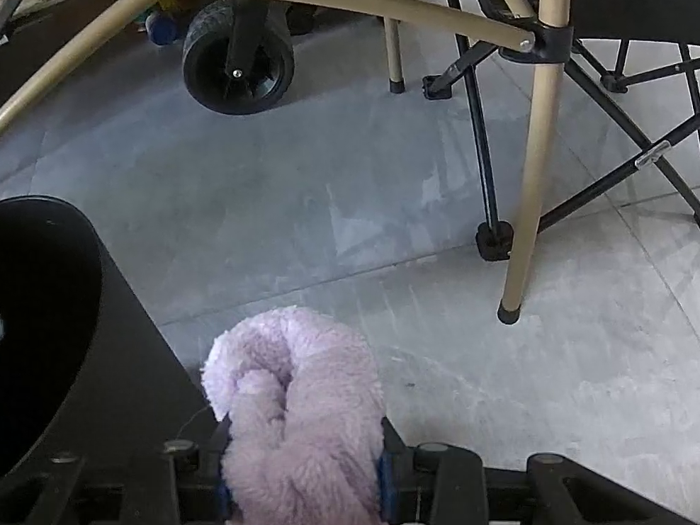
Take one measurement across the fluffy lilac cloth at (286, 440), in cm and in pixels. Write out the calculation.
True span ≈ 3.3 cm
Endpoints: (229, 445), (382, 432)
Apparent span = sqrt((382 - 229)^2 + (445 - 432)^2) = 154 px
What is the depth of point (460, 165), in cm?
65.0
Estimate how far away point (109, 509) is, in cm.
8.4
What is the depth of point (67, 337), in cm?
41.2
